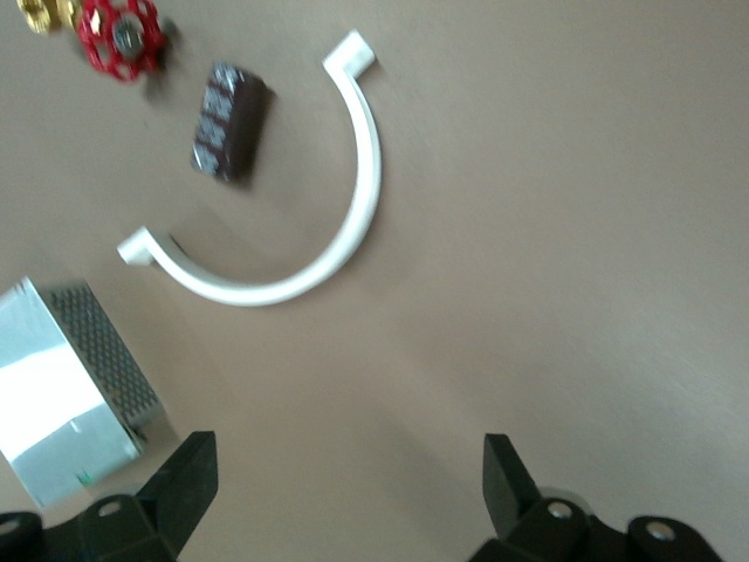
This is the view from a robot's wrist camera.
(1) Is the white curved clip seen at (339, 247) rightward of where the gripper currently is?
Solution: No
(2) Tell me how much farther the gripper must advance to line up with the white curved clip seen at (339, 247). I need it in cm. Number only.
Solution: 10.5
